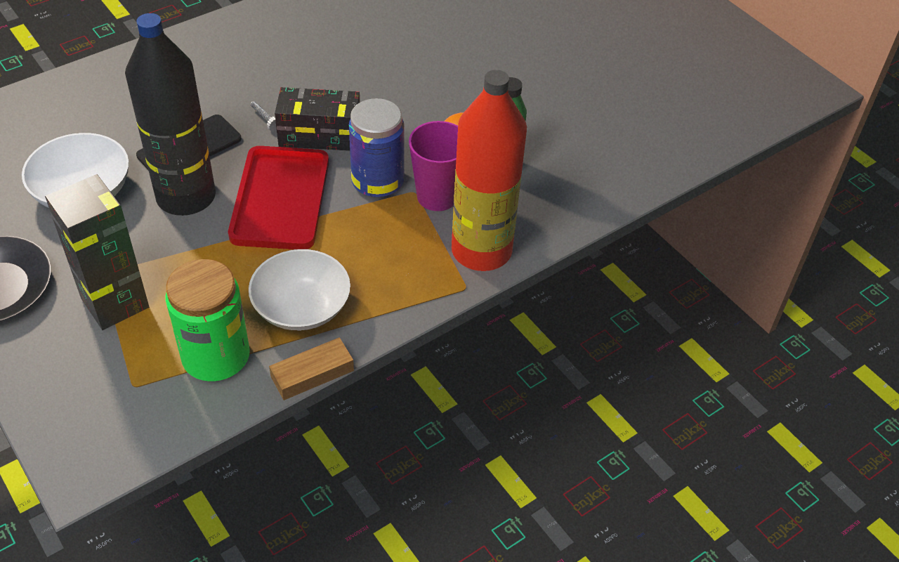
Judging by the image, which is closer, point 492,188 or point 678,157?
point 492,188

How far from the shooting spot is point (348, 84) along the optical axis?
1.783 m

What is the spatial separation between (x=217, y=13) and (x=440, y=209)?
0.610 metres

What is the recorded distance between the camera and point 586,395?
2177 millimetres

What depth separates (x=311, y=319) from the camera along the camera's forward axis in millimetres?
1457

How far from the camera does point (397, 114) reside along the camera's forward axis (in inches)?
60.57

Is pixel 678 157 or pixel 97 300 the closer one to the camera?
pixel 97 300

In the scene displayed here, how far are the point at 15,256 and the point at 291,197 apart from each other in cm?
39.3

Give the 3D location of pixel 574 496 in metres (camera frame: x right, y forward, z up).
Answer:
(0.233, 2.028, -0.403)

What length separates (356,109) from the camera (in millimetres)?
1541

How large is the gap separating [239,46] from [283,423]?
0.728m

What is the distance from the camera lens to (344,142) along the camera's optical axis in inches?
65.63

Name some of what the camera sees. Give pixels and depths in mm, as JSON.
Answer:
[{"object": "tray", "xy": [279, 198], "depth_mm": 1602}, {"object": "bottle", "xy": [169, 121], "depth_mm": 1444}]

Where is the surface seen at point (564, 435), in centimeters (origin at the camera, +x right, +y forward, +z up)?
(22.4, 211.4, -30.1)

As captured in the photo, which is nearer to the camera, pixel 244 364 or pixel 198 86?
pixel 244 364

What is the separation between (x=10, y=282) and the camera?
1483mm

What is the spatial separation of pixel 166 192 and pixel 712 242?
1238 mm

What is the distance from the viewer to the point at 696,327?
2299mm
